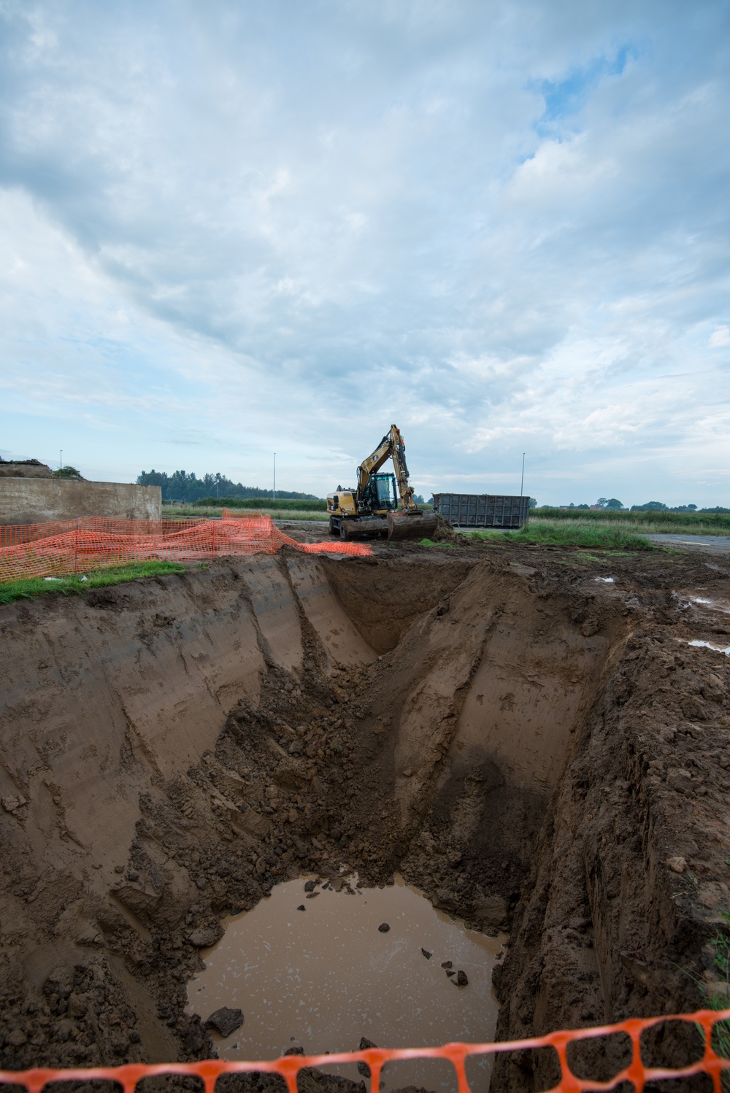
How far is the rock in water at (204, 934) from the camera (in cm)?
548.4
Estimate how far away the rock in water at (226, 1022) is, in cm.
471.5
